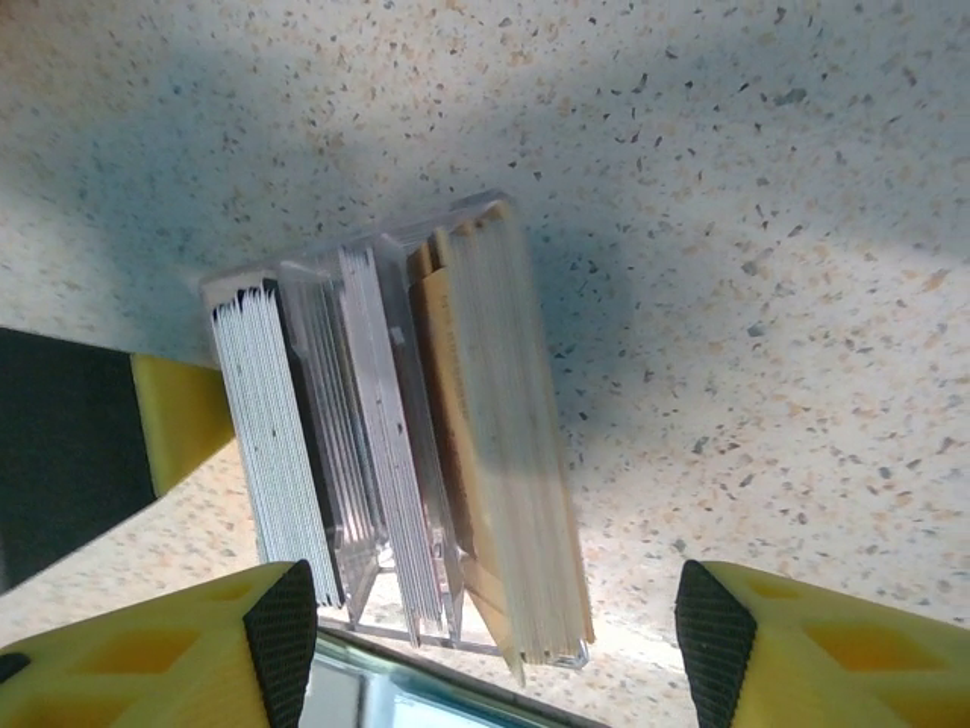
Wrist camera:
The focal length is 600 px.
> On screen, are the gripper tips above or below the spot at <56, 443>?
below
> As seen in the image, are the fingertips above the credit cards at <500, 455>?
no
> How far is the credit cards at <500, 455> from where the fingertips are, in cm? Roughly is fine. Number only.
3
